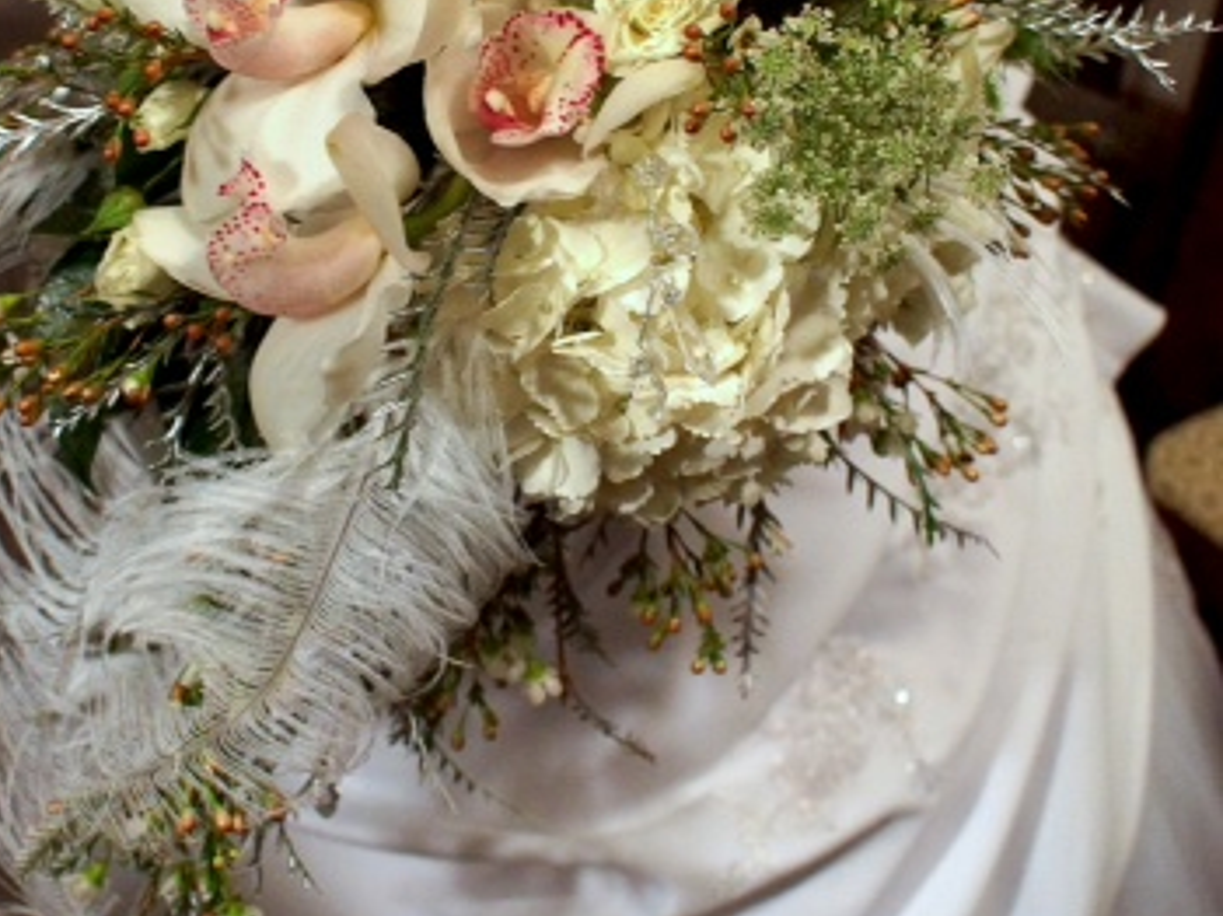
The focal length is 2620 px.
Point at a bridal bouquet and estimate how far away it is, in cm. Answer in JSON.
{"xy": [459, 194], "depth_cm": 74.3}
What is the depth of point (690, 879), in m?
0.98
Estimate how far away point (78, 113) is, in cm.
80.5
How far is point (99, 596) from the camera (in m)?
0.78
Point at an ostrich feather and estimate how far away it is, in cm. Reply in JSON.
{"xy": [211, 617], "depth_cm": 75.6}
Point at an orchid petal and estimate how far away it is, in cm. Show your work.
Position in the image: (270, 138)
Opposite edges: (183, 180), (365, 96)
Apparent size = √((365 − 183)² + (180 − 96)²) = 200 px
Actual size ≈ 5.5 cm
Distance from the camera = focal length × actual size / apparent size = 2620 × 5.5 / 200 = 72.0 cm
